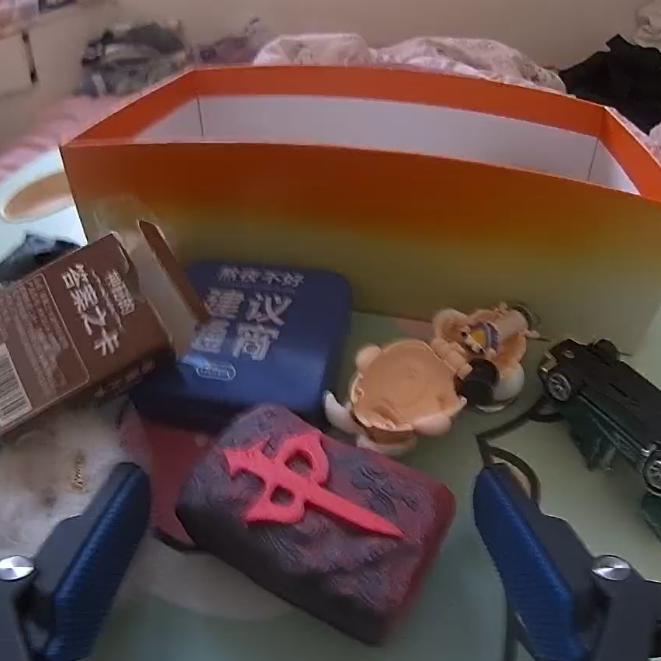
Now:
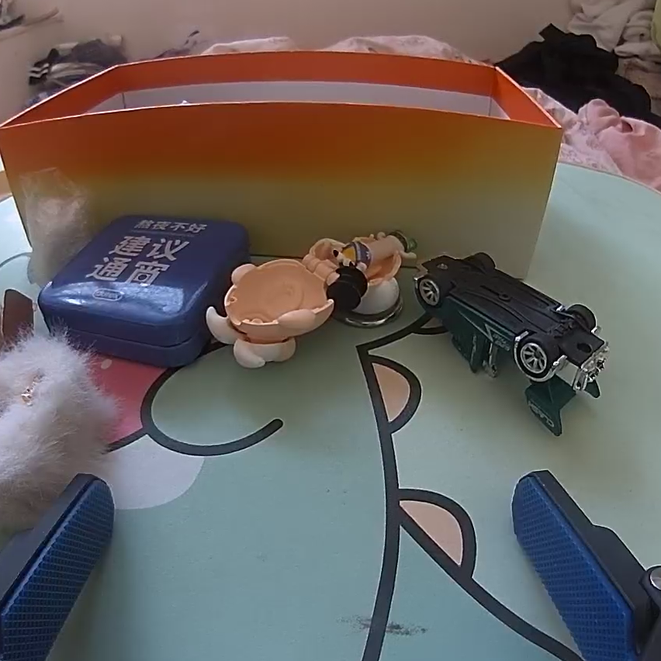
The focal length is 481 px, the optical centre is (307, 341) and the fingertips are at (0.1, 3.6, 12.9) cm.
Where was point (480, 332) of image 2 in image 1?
[606, 437]
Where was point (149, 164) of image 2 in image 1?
[233, 203]
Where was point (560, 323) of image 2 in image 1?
out of view
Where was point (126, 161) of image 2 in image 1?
[205, 198]
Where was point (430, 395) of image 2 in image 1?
[548, 495]
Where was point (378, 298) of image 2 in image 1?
[507, 390]
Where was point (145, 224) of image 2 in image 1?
[230, 273]
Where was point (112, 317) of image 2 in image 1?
[221, 402]
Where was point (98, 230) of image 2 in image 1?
[180, 275]
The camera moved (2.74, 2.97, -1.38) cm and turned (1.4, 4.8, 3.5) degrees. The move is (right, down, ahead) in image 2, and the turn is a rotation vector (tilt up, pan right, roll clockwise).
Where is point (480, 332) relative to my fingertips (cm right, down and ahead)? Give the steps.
Match in image 1: (606, 437)
Lens distortion: too large to triangulate
Estimated depth ≈ 14.7 cm
Right of the camera ≈ 5.6 cm
Down from the camera ≈ -0.3 cm
Offset = (right, down, depth) − fingertips = (5.6, -0.3, 14.7) − (0.1, 3.6, 12.9) = (5.5, -3.9, 1.8) cm
Between the fingers? no
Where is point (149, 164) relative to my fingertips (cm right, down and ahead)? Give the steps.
Match in image 1: (233, 203)
Lens distortion: too large to triangulate
Estimated depth ≈ 18.7 cm
Right of the camera ≈ -6.7 cm
Down from the camera ≈ -7.6 cm
Offset = (right, down, depth) − fingertips = (-6.7, -7.6, 18.7) − (0.1, 3.6, 12.9) = (-6.8, -11.2, 5.8) cm
Between the fingers? no
